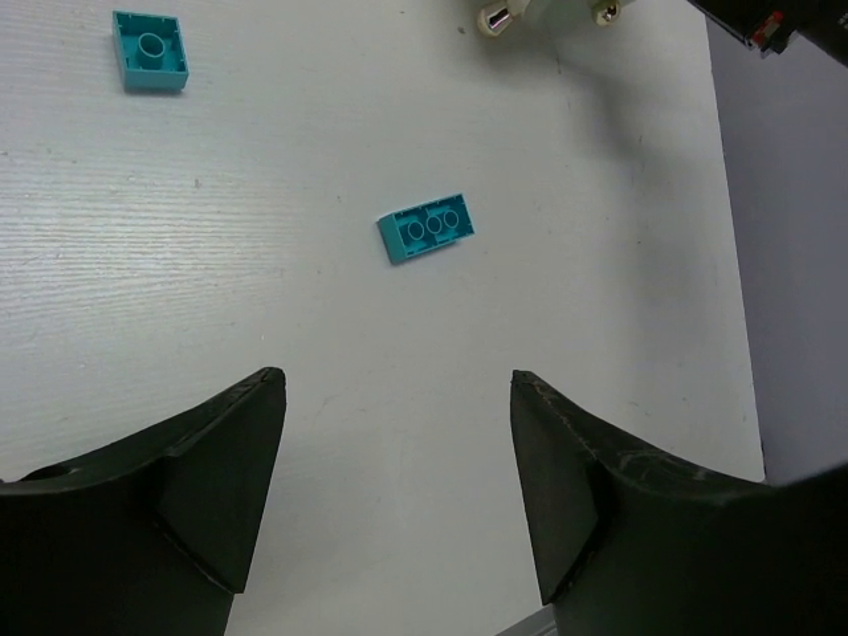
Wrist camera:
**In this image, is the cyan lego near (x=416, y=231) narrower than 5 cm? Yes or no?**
yes

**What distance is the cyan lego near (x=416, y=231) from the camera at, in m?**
about 0.365 m

